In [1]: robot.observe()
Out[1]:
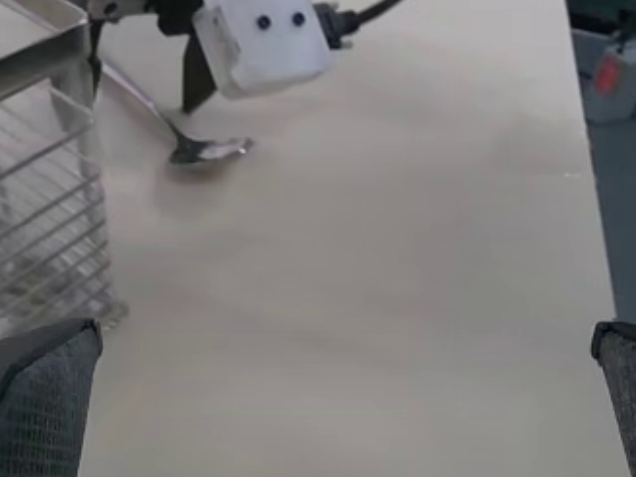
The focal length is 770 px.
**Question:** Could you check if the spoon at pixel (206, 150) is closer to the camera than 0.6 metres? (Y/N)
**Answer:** Y

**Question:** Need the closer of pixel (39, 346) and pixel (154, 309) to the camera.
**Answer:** It looks like pixel (39, 346) is nearer.

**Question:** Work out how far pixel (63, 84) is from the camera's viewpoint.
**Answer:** It's 0.22 metres away.

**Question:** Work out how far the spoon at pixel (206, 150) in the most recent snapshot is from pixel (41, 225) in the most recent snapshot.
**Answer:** Estimated: 0.13 metres.

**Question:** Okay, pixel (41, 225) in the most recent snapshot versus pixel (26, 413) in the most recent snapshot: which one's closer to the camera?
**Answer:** Pixel (26, 413) in the most recent snapshot is closer to the camera.

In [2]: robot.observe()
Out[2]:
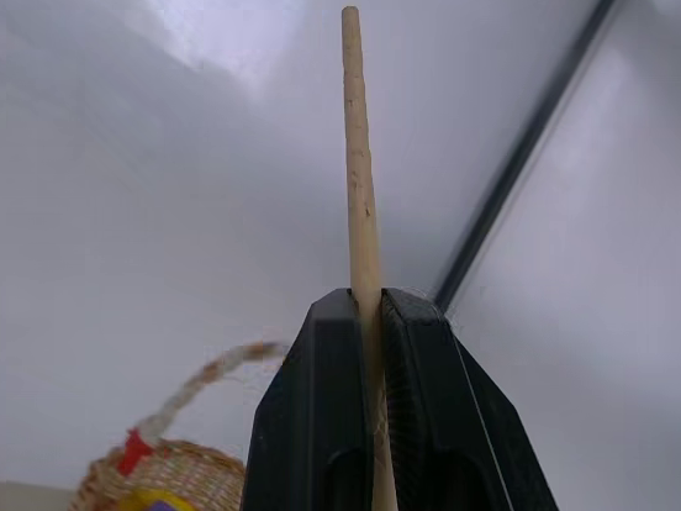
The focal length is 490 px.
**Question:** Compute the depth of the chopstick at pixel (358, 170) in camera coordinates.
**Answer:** About 0.11 metres.

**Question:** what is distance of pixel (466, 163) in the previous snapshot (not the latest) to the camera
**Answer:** Its depth is about 0.42 metres.

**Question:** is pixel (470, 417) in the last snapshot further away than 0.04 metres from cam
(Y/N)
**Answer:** Y

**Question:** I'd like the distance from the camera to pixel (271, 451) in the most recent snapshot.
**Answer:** 0.06 metres or so.

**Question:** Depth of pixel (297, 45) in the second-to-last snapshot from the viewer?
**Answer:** 0.32 metres.

